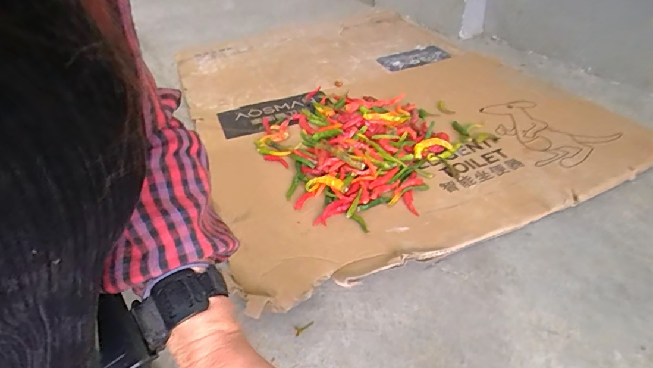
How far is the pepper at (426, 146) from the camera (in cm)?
68.5
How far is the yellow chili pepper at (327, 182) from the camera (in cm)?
62.1
